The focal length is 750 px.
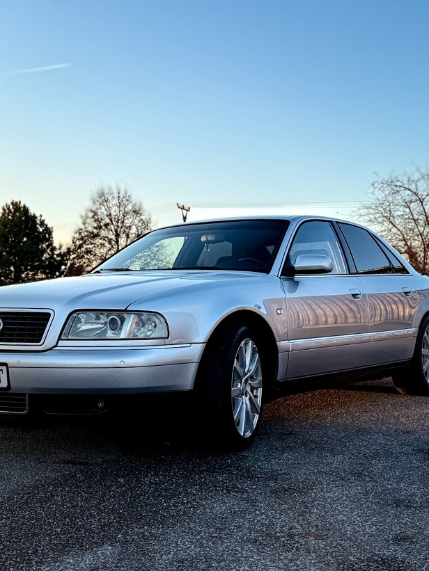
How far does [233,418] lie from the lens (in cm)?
446

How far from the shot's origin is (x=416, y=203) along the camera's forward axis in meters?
21.3

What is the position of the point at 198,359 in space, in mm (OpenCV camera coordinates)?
(-94, 426, 4281)

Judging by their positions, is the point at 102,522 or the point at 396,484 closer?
the point at 102,522

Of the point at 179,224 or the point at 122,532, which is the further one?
the point at 179,224

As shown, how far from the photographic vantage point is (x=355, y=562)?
283cm

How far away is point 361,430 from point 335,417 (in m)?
0.52

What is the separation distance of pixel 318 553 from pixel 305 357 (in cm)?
249

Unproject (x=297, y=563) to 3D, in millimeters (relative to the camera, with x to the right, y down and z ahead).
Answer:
(311, 1041, 2814)

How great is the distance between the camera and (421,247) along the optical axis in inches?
828

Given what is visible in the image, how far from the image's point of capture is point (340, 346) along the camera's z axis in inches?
224

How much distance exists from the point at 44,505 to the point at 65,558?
713 mm

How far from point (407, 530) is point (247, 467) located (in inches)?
49.1

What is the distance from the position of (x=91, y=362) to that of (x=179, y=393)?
0.53 m

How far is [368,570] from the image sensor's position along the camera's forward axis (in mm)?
2751

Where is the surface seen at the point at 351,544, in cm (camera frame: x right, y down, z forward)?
(55, 104, 302)

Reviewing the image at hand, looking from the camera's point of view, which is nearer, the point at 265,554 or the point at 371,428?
the point at 265,554

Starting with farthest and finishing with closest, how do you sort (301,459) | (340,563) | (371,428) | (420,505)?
(371,428), (301,459), (420,505), (340,563)

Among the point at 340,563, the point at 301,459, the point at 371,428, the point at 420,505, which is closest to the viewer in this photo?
the point at 340,563

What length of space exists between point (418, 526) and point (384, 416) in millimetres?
2723

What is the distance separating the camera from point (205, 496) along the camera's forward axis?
3679 millimetres

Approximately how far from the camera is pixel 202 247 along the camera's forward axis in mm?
5835

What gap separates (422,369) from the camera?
22.5ft
